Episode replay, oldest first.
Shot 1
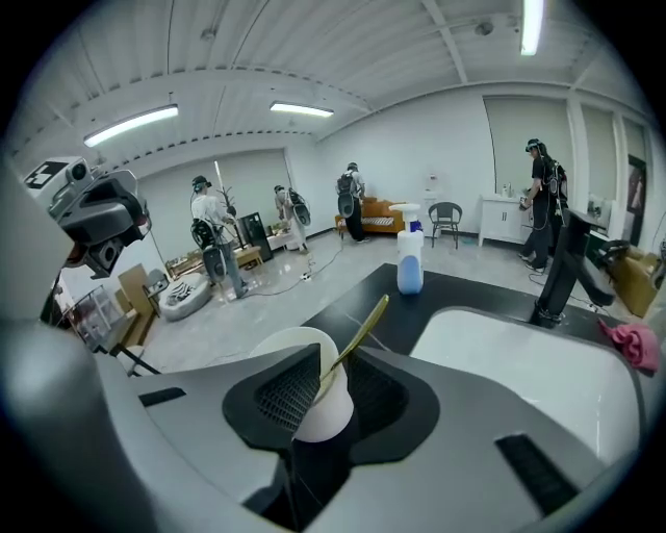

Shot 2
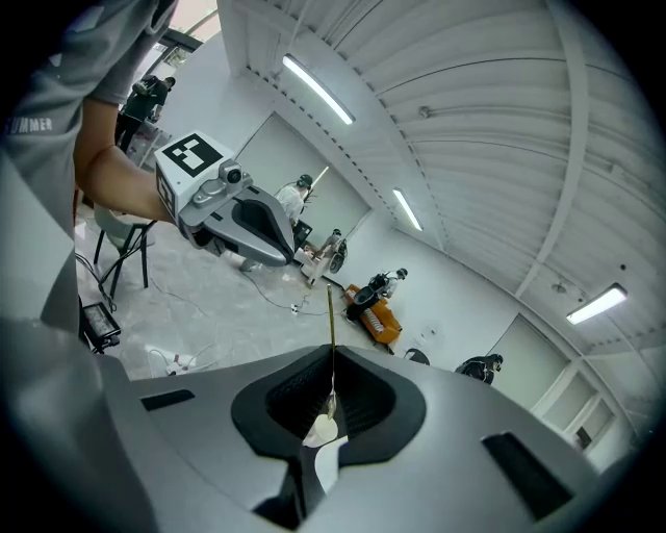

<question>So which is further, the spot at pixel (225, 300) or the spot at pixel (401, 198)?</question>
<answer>The spot at pixel (401, 198).</answer>
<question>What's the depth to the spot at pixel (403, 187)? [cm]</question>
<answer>264 cm.</answer>
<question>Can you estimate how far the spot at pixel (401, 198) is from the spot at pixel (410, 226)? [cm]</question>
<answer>197 cm.</answer>
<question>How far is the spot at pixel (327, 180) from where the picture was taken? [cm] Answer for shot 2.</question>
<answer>339 cm.</answer>
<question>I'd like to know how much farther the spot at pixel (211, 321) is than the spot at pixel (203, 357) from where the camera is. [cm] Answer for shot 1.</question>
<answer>47 cm.</answer>
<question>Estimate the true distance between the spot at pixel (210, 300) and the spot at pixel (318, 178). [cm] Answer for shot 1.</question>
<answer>369 cm.</answer>
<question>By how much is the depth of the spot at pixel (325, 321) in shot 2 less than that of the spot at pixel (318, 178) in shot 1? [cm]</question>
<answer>132 cm.</answer>
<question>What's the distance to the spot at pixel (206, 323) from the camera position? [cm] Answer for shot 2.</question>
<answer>106 cm.</answer>
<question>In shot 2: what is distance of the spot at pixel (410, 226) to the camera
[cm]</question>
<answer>398 cm.</answer>
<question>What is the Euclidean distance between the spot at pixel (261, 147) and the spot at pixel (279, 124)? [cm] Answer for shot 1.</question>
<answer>63 cm.</answer>
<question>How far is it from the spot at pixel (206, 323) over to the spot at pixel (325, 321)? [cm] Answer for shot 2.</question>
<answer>179 cm.</answer>
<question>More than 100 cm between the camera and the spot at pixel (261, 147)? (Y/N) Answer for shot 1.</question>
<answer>Y.</answer>
